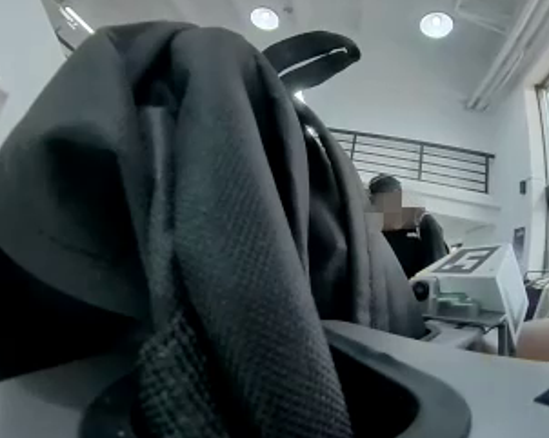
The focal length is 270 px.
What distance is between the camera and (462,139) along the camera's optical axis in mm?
4377

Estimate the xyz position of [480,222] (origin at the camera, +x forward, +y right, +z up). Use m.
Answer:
(4.030, 3.456, -0.128)

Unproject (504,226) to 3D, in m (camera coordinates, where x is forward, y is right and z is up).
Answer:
(3.596, 3.569, -0.190)

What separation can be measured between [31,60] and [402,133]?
583.3cm

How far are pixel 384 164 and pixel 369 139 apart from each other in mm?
573

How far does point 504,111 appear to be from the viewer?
382.5cm

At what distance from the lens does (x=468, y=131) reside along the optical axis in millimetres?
4365

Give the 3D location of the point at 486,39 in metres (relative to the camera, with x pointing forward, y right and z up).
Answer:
(3.460, 3.709, 2.987)

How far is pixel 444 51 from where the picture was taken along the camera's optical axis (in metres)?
4.193

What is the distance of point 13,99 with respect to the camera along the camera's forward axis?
2.121 metres

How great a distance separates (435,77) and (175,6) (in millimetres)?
6104

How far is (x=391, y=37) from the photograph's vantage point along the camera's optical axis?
179.01 inches

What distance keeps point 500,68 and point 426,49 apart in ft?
5.369

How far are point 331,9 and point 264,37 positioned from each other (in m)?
1.894

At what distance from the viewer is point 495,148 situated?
4.141 metres

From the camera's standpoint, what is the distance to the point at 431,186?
4.343 meters

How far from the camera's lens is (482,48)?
3.662 meters

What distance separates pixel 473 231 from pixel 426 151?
1.845 metres
